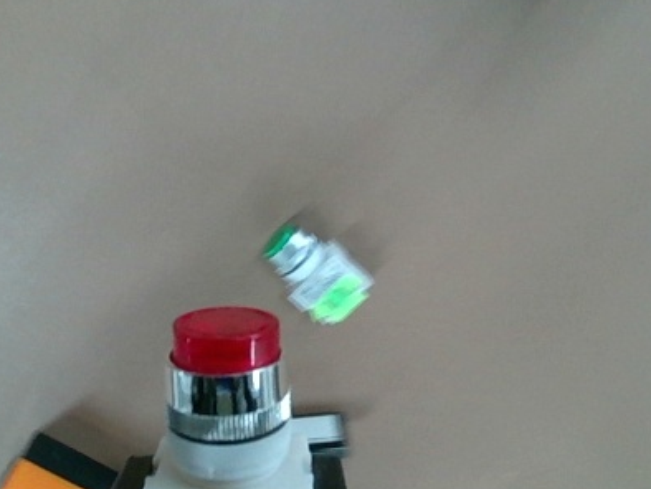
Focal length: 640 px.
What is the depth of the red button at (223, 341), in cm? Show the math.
Real span ≈ 2.3 cm
Opposite edges: (174, 341), (278, 341)
Span in pixels = 278 - 174 = 104 px
Depth = focal length * real span / span in pixels = 640 * 2.3 / 104 = 14.2 cm
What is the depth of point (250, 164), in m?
0.390
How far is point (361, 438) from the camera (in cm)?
46.2
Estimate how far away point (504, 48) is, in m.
0.370
